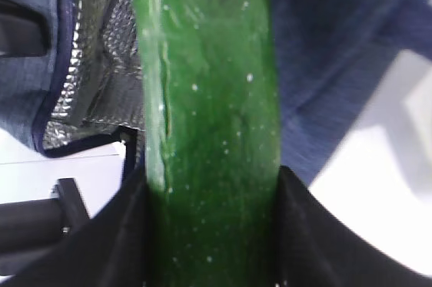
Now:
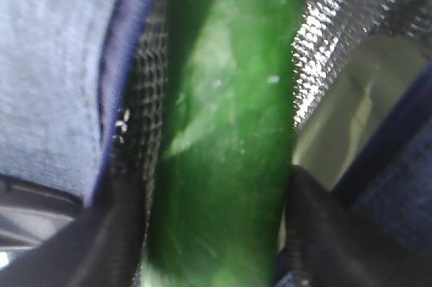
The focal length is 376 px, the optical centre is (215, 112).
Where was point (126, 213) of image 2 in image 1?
on the gripper
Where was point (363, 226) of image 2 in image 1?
on the gripper
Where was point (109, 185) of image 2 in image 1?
on the gripper
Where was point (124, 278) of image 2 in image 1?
on the gripper
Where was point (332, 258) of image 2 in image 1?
on the gripper
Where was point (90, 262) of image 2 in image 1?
on the gripper
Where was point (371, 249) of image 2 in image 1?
on the gripper
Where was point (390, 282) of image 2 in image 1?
on the gripper
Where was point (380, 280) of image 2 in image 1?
on the gripper
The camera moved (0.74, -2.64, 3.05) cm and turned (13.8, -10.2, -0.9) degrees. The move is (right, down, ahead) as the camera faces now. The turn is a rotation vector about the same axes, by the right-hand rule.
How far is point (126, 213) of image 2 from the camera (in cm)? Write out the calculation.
Match in image 1: it moves with the camera, so can't triangulate
Depth by eye ~ 9.6 cm
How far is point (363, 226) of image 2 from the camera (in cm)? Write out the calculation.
Match in image 1: it moves with the camera, so can't triangulate
Depth by eye ~ 8.3 cm
